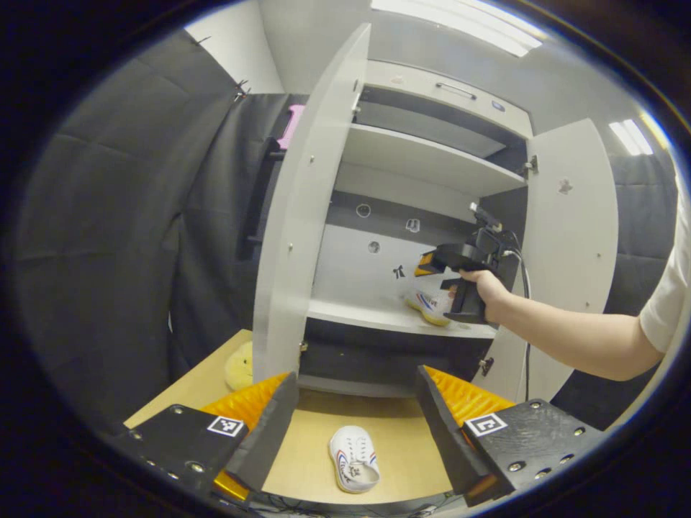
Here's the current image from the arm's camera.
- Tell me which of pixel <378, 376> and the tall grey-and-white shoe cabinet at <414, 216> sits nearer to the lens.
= pixel <378, 376>
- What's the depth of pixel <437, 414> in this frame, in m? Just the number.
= 0.08
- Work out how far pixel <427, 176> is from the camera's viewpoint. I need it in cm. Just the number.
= 60
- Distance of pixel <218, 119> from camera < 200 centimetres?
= Yes.
